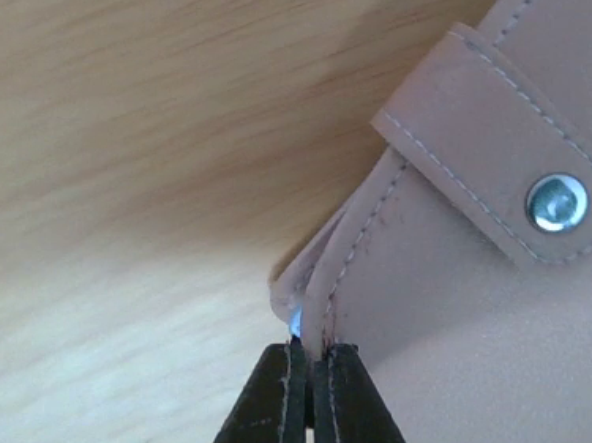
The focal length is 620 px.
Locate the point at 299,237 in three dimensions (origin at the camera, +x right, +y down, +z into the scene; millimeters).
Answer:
(1, 3, 121)

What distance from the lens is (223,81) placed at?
4.31 inches

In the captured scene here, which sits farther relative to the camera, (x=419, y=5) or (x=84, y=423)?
(x=84, y=423)

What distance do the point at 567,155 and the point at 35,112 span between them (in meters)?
0.09

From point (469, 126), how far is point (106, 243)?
2.74 inches

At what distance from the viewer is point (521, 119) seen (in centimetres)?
10.5

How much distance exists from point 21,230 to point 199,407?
0.05 m

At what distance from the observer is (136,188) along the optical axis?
11.5cm

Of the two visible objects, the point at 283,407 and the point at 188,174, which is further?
the point at 188,174

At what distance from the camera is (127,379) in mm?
128

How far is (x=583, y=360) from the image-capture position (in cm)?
12.3

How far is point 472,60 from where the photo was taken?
102 mm

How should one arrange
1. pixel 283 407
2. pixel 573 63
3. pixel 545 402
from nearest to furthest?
pixel 283 407 < pixel 573 63 < pixel 545 402

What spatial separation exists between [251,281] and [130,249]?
0.079 ft

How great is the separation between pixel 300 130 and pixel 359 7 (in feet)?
0.08

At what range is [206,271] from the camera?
122 millimetres

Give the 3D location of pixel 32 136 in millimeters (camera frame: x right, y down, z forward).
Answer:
(-47, -15, 110)

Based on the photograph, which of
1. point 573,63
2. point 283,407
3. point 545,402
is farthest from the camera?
point 545,402

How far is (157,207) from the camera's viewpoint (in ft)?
0.38

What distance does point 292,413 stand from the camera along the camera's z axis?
0.08 meters

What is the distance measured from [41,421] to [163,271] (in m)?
0.04

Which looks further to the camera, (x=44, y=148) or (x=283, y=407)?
(x=44, y=148)

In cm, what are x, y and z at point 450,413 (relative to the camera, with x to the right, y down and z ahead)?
(3.0, 3.7, 12.5)
